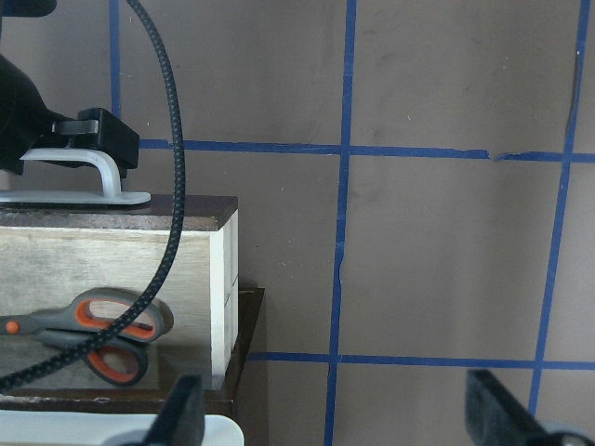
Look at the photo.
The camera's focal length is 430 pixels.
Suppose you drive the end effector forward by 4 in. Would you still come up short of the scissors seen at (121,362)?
Yes
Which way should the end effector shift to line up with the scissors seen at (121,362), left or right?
Left
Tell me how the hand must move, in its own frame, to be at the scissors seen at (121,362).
6.0 in to the left, 2.7 in down and 6.7 in forward
